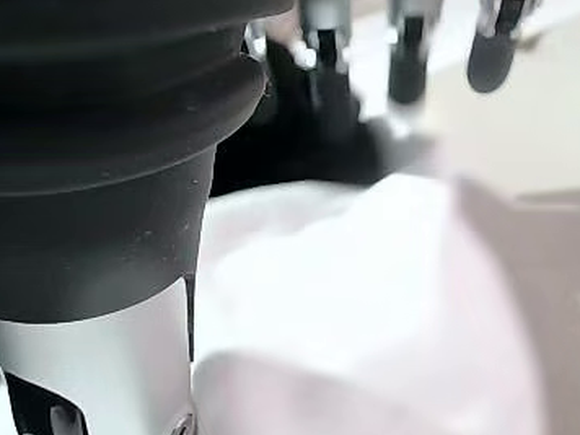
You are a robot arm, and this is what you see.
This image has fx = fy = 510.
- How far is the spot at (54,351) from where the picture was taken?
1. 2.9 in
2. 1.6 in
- 1
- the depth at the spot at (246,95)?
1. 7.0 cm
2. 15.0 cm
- 1
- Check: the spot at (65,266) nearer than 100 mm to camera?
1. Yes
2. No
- 1
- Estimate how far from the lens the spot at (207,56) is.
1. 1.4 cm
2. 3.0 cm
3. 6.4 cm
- 3
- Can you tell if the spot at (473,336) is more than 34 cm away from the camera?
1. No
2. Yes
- 1
